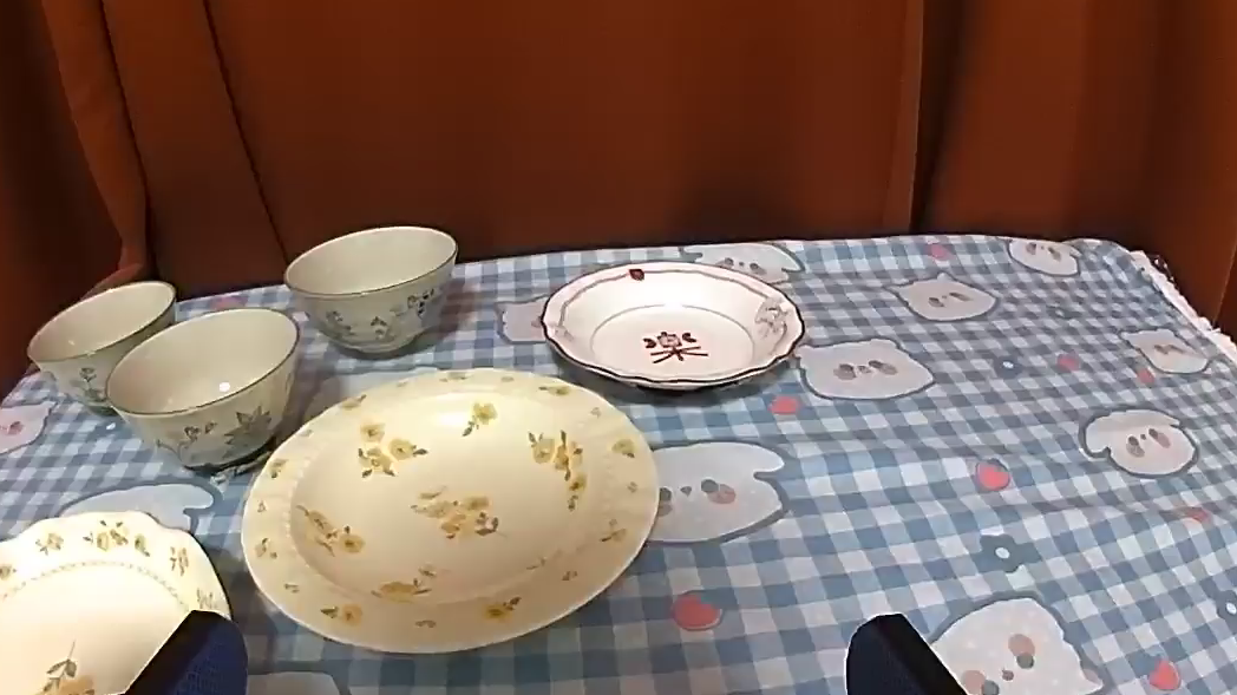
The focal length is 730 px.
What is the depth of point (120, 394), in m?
0.381
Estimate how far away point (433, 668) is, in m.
0.296
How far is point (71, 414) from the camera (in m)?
0.487
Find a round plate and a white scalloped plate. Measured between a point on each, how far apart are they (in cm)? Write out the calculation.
Round plate: at (447, 511), depth ≈ 36.9 cm
White scalloped plate: at (61, 612), depth ≈ 30.8 cm
Offset in the image plane ≈ 20.9 cm
Depth offset = 36.9 - 30.8 = 6.1 cm
Distance = sqrt(offset in the image plane^2 + depth offset^2) = sqrt(20.9^2 + 6.1^2) = 21.8 cm
